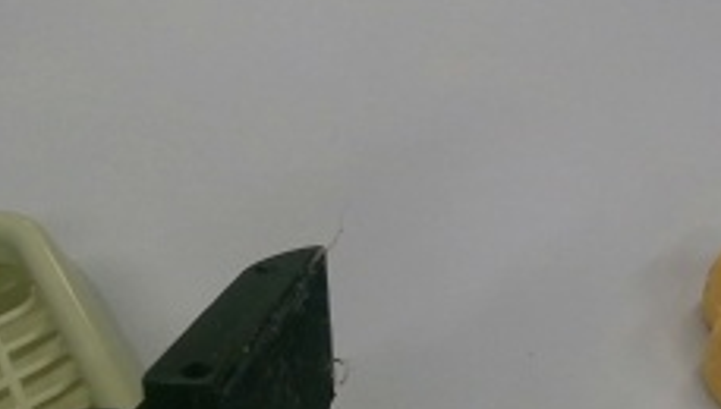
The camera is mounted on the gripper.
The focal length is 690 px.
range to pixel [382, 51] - 0.294 metres.
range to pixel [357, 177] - 0.252 metres.
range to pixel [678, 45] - 0.283 metres.
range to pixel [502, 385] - 0.195 metres.
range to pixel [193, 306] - 0.223 metres.
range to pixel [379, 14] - 0.311 metres.
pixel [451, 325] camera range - 0.209 metres.
